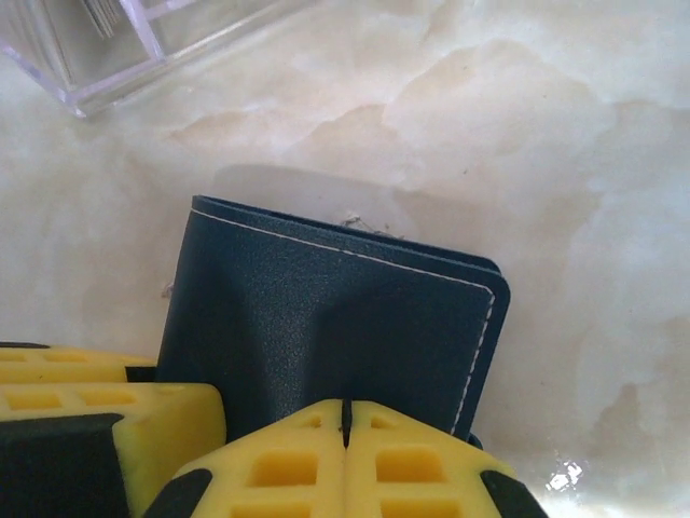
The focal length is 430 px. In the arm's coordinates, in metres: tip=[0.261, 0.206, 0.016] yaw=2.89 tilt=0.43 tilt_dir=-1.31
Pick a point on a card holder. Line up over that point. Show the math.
Card holder: pixel (323, 324)
Spot straight below the gripper: (361, 397)
Gap right in the image: about -0.005 m
Gap up in the image: about 0.022 m
Image right, in the arm's axes = (cos(yaw), sin(yaw)) = (cos(2.89), sin(2.89)) = (-0.969, 0.249)
Image up, in the arm's axes = (-sin(yaw), cos(yaw)) = (-0.249, -0.969)
Move = gap right * image right + gap up * image up = -0.005 * (-0.969, 0.249) + 0.022 * (-0.249, -0.969) = (-0.001, -0.023) m
Goal = tip + move = (0.261, 0.206) + (-0.001, -0.023) = (0.260, 0.183) m
Length of the move = sqrt((-0.001)^2 + (-0.023)^2) = 0.023 m
Lined up before moving (within 0.02 m)? 0.023 >= 0.02, so no
